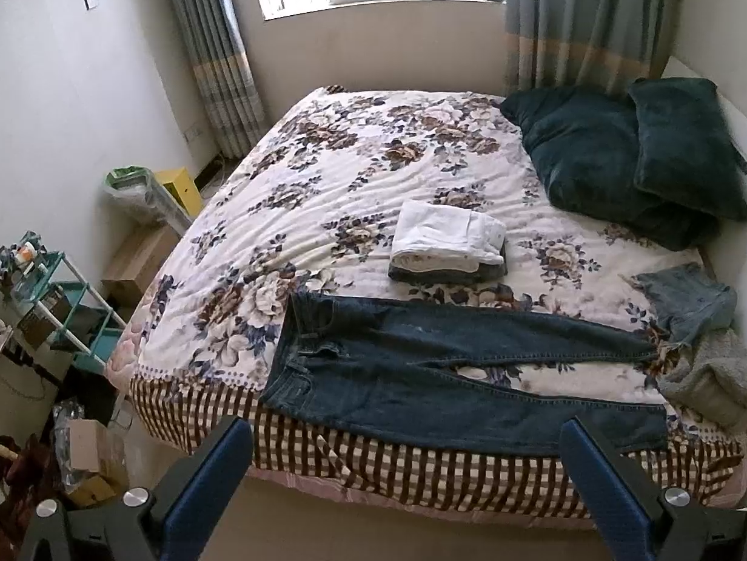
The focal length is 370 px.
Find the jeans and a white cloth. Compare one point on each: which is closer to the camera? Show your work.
Jeans: pixel (357, 365), depth ≈ 80.7 cm
White cloth: pixel (434, 236), depth ≈ 93.3 cm
Comparison: 80.7 < 93.3
Closer: jeans
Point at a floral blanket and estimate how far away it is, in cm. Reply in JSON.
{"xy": [306, 212], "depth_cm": 114.5}
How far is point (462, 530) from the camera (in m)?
0.973
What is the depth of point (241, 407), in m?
0.763
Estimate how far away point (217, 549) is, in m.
0.928
